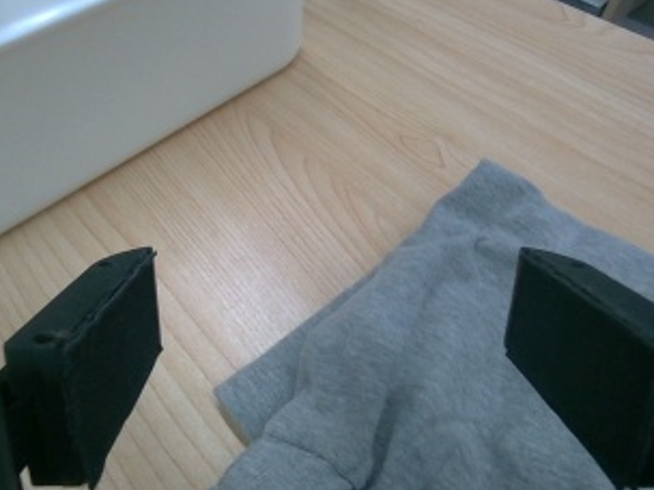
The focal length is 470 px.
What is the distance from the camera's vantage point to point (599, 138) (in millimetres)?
270

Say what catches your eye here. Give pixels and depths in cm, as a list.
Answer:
- grey garment [452, 381]: 15.4 cm
- white bin [54, 82]: 19.1 cm

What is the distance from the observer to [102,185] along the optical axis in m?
0.246

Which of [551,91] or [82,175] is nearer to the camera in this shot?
[82,175]

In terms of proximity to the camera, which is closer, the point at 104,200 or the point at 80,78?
the point at 80,78

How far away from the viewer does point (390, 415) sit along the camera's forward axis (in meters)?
0.140

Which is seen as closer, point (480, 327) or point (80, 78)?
point (480, 327)

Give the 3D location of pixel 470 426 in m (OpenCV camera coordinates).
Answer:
(0.045, 0.058, 0.151)

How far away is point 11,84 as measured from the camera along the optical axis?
0.582 feet

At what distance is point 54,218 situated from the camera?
0.768ft

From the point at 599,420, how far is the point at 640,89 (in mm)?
287

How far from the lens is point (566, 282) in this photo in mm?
84

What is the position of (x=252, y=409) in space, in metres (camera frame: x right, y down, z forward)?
(-0.028, 0.061, 0.171)

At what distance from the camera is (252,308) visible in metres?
0.208

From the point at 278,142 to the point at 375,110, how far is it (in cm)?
6.2

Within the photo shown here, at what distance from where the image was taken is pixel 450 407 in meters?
0.150

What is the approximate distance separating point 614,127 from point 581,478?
8.25 inches

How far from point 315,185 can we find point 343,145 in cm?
3.4
